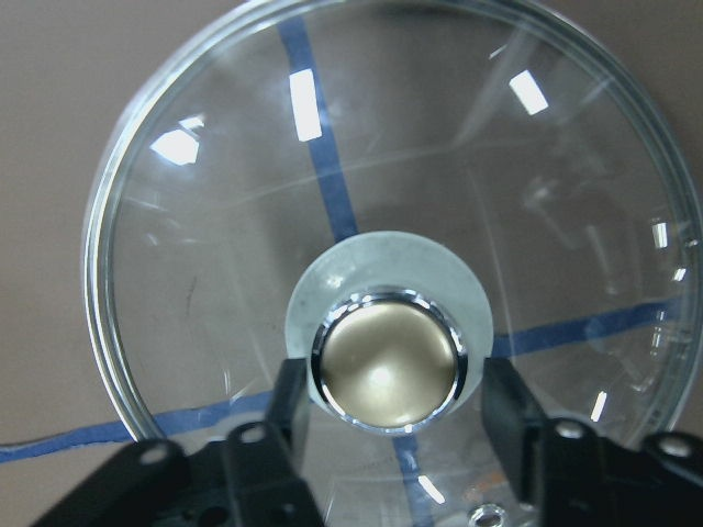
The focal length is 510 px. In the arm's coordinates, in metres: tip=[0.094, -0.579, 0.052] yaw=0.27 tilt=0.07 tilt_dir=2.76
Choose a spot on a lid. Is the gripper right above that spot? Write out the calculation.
Lid: pixel (391, 192)
Spot straight below the gripper: (397, 386)
Offset right in the image ≈ -0.003 m
Offset up in the image ≈ 0.058 m
Image right, in the arm's axes = (cos(yaw), sin(yaw)) = (cos(0.27), sin(0.27)) = (0.964, 0.267)
Image up, in the arm's axes = (-sin(yaw), cos(yaw)) = (-0.267, 0.964)
Move = offset right × image right + offset up × image up = -0.003 × (0.964, 0.267) + 0.058 × (-0.267, 0.964) = (-0.018, 0.055) m
Target = tip + move = (0.094, -0.579) + (-0.018, 0.055) = (0.076, -0.524) m
Distance to move = √((-0.018)² + 0.055²) = 0.058 m
Lined up (within 0.02 m)? 0.058 ≥ 0.02, so no
